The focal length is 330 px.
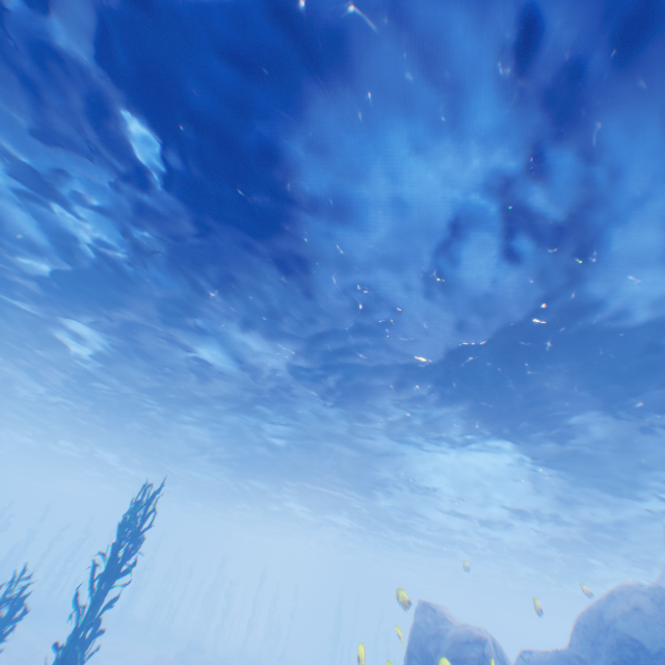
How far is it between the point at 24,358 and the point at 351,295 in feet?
63.5

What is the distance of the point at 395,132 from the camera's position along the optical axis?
5.98 metres

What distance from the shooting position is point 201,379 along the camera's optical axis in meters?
15.4

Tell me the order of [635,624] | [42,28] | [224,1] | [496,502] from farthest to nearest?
[496,502] > [635,624] > [42,28] > [224,1]

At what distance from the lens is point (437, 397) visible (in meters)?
12.4

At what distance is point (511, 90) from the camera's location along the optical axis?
17.1ft

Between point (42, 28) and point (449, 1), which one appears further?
point (42, 28)

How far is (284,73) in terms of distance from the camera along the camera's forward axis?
18.5 feet

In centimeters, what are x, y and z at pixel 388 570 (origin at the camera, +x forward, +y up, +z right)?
(5750, -4124, 961)

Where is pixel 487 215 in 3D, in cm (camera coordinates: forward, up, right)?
(679, 239, 317)

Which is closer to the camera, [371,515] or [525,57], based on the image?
[525,57]

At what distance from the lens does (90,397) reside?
20.5 meters

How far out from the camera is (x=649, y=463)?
1282 centimetres

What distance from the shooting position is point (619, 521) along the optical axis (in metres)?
17.9

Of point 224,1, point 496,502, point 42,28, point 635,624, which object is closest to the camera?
point 224,1

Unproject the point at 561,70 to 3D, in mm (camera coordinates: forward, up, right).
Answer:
(4910, 3874, 3383)

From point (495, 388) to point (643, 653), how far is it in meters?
7.51

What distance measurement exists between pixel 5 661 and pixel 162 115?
29547 millimetres

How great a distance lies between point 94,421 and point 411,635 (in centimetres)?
2436

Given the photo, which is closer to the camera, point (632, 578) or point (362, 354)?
point (362, 354)

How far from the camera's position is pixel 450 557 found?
36.0 m

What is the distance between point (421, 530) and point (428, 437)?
1924 cm

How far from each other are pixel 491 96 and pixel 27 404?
33.1 m
